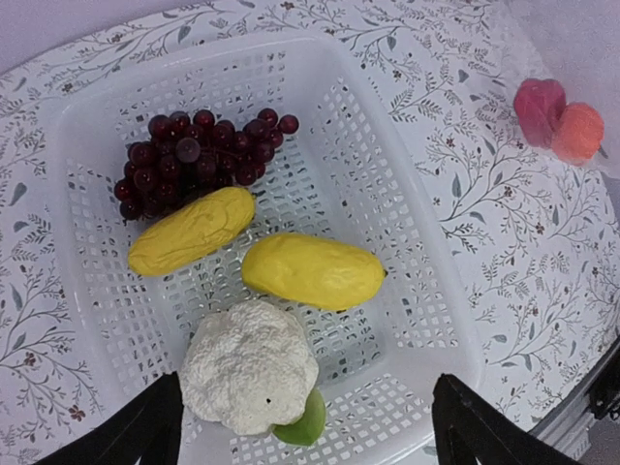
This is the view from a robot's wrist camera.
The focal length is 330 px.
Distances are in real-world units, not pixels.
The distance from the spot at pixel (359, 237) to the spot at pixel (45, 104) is 0.41 m.
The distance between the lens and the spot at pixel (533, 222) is 0.38 m.
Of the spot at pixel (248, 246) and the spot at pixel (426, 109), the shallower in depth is the spot at pixel (248, 246).
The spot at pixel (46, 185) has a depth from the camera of 0.28 m.
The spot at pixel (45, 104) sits 0.30 m from the camera.
